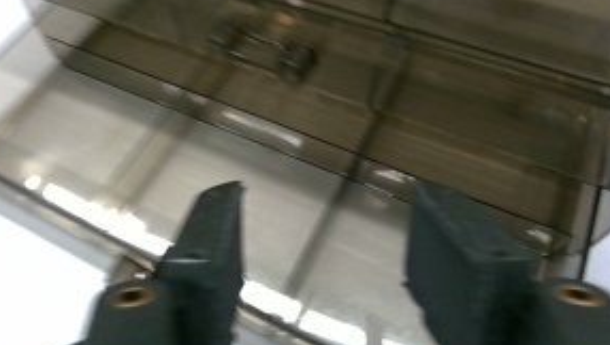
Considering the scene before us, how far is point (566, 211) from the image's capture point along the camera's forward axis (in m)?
0.166

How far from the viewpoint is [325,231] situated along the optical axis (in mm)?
167

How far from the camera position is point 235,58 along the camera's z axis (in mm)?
147

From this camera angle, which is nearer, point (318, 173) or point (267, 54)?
point (267, 54)

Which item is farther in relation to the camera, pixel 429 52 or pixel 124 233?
pixel 124 233

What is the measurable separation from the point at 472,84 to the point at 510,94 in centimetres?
1.0

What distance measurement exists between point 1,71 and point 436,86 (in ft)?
0.652

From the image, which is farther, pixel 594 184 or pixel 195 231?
pixel 594 184

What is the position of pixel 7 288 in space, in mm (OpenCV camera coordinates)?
(-104, 41, 156)

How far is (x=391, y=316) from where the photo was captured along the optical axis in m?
0.150

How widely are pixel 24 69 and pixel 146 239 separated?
0.375ft

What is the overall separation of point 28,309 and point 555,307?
158 mm

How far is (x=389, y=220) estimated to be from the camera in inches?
6.65

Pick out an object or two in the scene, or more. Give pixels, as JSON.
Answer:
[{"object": "open drawer", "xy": [188, 188]}]

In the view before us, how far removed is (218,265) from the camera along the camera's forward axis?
0.072 metres

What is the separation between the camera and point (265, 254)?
0.162 metres

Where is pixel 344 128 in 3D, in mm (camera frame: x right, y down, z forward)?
(16, -18, 189)

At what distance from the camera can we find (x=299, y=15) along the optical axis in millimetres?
133
